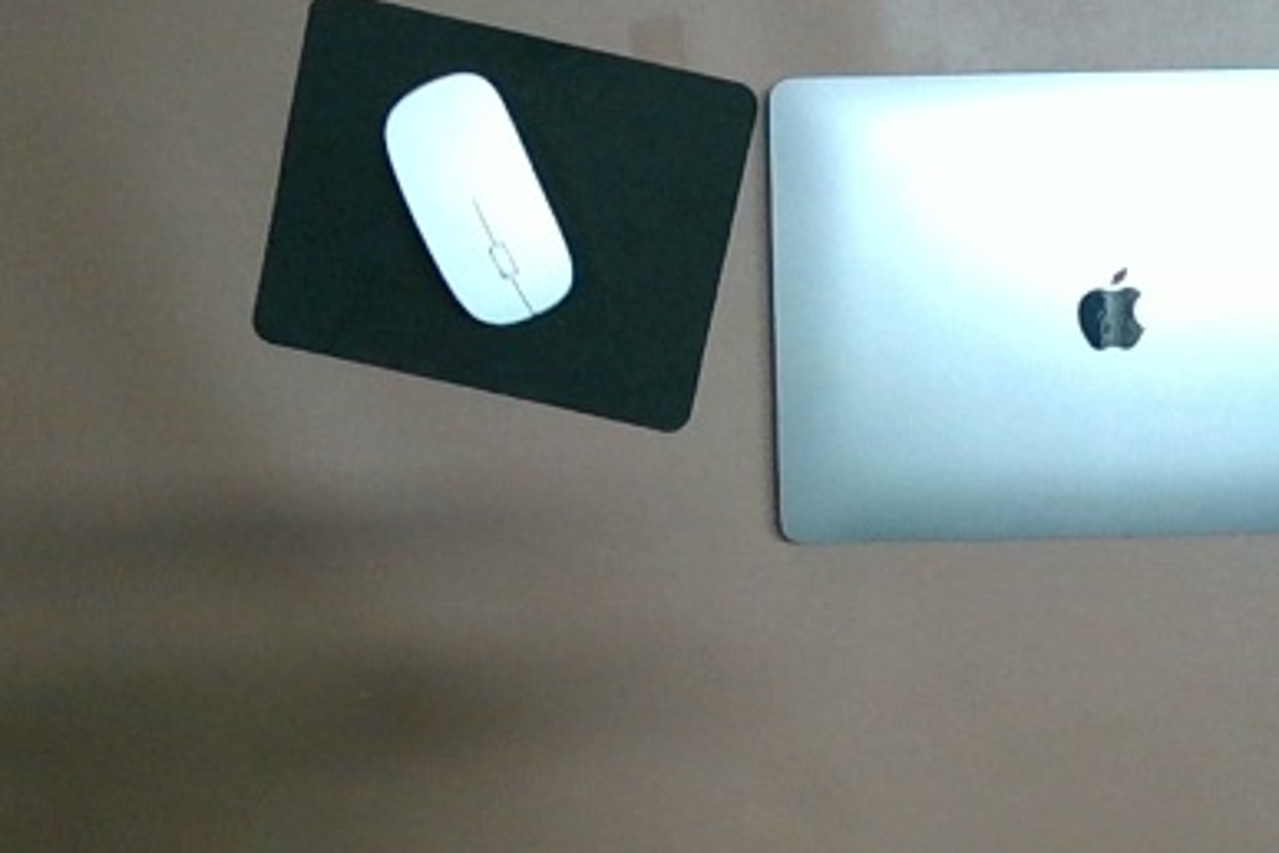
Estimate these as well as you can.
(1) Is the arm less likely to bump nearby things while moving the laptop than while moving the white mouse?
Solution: no
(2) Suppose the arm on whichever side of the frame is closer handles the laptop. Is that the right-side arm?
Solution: yes
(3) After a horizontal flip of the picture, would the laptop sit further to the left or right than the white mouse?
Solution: left
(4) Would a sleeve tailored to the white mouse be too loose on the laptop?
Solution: no
